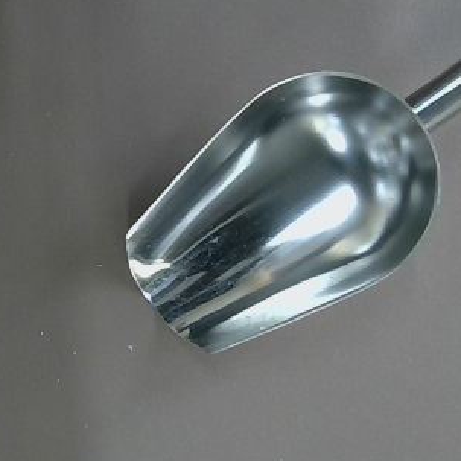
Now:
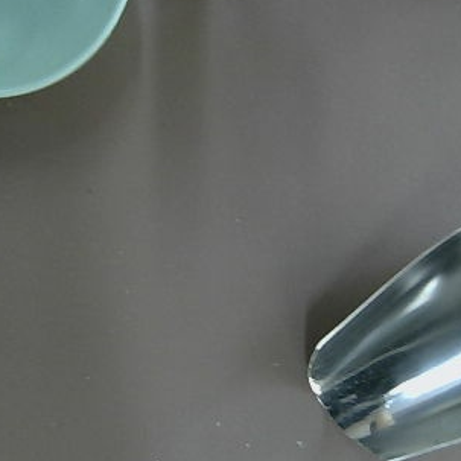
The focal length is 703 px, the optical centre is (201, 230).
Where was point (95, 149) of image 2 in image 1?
out of view
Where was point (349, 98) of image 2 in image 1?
out of view
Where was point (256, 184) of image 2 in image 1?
[65, 72]
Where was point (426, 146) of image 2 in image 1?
[244, 21]
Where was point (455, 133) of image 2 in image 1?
[273, 4]
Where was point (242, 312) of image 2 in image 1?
[60, 210]
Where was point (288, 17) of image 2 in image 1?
out of view
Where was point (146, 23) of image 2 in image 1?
out of view
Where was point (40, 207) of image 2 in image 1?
out of view
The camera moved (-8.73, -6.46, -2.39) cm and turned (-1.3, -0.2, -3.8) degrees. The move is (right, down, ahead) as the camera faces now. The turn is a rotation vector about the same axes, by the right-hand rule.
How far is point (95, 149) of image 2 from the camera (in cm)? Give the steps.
Match in image 1: out of view, so can't triangulate
Estimated depth ≈ 36.2 cm
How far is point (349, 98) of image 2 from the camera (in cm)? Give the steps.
Match in image 1: out of view, so can't triangulate
Estimated depth ≈ 36.2 cm
